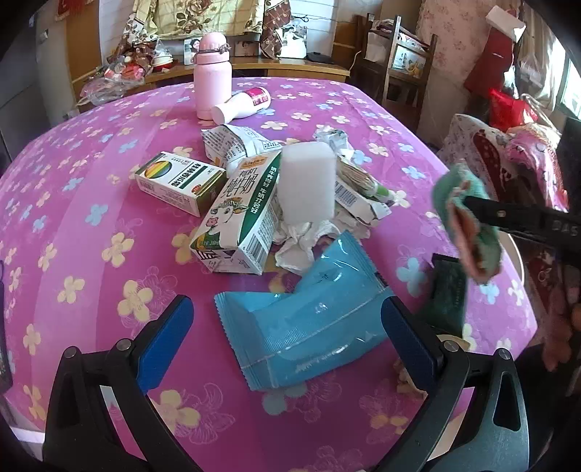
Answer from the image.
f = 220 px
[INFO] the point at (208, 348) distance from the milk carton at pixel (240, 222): 3.7 inches
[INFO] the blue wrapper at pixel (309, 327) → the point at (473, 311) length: 7.4 inches
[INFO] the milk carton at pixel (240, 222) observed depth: 5.8 inches
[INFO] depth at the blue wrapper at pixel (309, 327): 5.4 inches
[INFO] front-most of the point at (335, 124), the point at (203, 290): the point at (203, 290)
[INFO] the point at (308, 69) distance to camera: 43.7 inches
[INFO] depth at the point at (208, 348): 5.4 inches
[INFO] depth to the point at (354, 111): 17.6 inches
